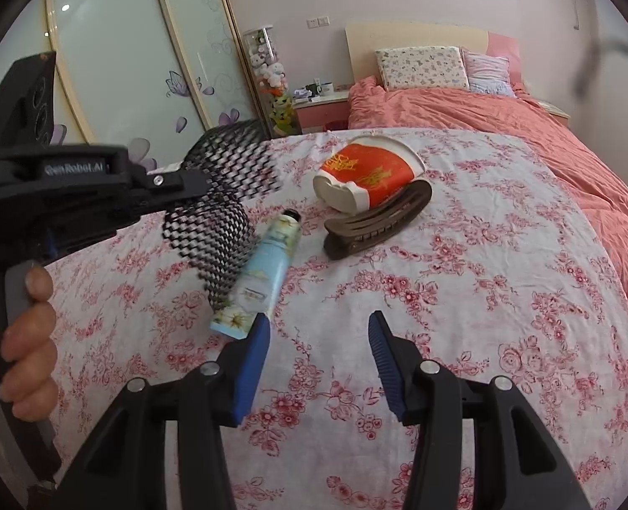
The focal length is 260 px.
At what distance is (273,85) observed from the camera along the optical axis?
174.8cm

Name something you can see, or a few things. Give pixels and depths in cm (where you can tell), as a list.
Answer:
- cup [367,173]: 21.3 cm
- sheet [489,278]: 15.2 cm
- tube [263,273]: 16.9 cm
- mesh [225,194]

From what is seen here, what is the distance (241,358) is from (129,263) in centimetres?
27.2

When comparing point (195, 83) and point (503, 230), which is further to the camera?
point (195, 83)

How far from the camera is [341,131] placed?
14.87 inches

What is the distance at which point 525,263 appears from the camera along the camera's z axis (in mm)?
150

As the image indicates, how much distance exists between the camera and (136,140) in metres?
0.922

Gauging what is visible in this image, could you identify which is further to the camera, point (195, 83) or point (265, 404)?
point (195, 83)

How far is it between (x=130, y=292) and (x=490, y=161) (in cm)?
44.6

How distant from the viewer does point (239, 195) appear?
0.602 ft

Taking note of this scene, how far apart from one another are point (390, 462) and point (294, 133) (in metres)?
2.273

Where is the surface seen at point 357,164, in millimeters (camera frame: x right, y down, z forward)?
(39, -82, 224)

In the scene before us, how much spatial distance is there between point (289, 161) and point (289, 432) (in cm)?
31.2

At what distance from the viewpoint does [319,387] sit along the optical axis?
131 mm

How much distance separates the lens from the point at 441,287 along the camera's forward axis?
158 mm

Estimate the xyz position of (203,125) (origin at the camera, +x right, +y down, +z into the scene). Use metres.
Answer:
(-0.715, -0.831, 1.404)

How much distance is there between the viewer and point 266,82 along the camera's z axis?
1732 millimetres
